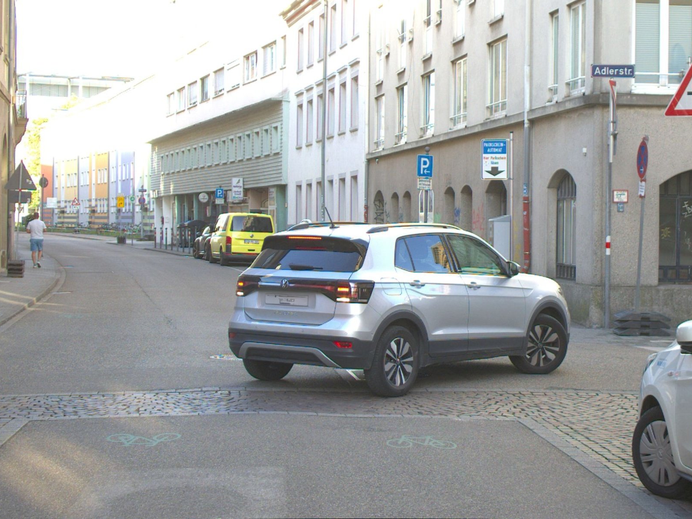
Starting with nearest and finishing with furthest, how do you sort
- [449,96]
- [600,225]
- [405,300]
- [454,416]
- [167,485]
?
1. [167,485]
2. [454,416]
3. [405,300]
4. [600,225]
5. [449,96]

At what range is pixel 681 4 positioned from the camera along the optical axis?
23398 millimetres

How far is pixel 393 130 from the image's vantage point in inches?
1709

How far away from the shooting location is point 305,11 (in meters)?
57.8

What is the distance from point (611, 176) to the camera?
76.3ft

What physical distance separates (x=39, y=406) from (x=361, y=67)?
36245 millimetres

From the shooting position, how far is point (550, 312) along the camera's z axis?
50.5ft

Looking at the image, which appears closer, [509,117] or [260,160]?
[509,117]

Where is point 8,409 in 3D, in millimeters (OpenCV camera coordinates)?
(-2914, 1284, 12805)

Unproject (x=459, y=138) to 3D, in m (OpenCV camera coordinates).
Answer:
(2.61, -2.76, 34.08)

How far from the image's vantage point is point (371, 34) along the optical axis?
46401 mm

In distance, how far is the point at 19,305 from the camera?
26197 millimetres

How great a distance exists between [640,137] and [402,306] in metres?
11.0

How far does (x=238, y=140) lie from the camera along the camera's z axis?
72325mm

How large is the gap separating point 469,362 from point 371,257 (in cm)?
172

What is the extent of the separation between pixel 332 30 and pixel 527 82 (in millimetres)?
26461

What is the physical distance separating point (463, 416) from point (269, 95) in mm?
54334

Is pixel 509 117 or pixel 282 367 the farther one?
pixel 509 117

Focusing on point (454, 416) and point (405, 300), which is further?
point (405, 300)

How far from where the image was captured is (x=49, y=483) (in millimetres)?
8956

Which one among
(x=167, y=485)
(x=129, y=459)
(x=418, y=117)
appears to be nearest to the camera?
(x=167, y=485)

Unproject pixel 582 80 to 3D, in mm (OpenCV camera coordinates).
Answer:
(3958, -2977, 24745)

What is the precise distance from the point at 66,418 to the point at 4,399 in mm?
1721
